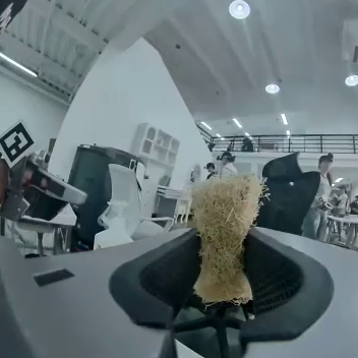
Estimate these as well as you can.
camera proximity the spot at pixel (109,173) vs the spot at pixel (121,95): spot at pixel (109,173)
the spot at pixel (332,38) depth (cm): 167
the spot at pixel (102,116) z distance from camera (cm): 250
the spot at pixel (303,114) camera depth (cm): 482
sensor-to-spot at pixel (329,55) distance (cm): 215
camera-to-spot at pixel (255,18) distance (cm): 253
